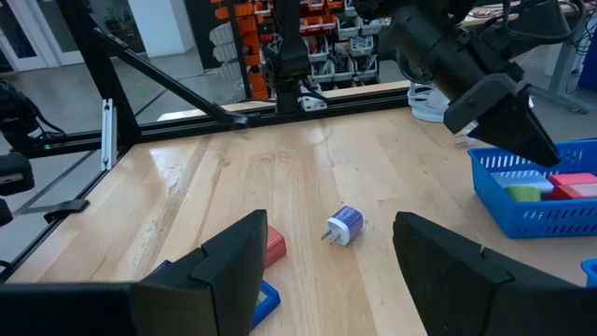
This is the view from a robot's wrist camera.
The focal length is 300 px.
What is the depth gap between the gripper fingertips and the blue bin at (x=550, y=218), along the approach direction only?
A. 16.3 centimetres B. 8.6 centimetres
A

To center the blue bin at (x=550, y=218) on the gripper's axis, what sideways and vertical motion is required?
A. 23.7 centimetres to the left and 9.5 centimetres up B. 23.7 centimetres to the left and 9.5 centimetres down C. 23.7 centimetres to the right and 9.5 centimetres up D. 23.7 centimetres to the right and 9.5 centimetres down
D

